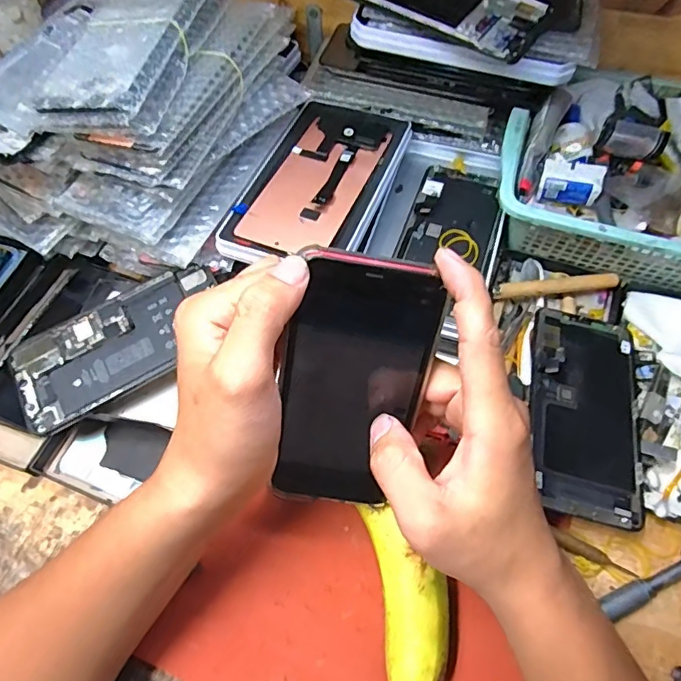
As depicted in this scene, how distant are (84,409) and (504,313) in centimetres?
32.0

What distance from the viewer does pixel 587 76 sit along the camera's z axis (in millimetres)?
452

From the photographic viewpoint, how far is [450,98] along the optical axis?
44.3 centimetres

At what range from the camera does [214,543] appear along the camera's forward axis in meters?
0.328

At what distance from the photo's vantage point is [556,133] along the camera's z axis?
440mm

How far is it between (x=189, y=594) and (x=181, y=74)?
13.32 inches

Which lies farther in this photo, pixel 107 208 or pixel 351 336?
pixel 107 208

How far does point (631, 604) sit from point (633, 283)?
0.237 m

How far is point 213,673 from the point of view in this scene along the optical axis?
30.0cm

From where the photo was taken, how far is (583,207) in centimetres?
42.5

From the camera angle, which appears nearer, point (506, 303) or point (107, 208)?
point (107, 208)

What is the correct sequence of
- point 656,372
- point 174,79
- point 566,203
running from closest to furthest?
point 174,79, point 656,372, point 566,203

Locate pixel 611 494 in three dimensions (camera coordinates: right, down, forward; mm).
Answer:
(171, 97, 320)

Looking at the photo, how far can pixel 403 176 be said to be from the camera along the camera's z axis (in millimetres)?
448

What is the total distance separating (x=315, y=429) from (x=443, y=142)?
311 mm

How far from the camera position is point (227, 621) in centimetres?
31.1

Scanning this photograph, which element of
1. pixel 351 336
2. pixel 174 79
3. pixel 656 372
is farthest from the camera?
pixel 656 372

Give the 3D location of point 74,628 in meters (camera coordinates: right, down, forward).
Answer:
(-0.127, 0.137, 0.241)

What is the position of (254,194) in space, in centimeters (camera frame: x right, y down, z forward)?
(-6.7, -11.4, 39.6)

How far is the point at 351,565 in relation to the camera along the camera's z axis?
32.4 cm

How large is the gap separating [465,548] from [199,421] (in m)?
0.132

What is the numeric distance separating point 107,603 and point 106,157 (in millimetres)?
275
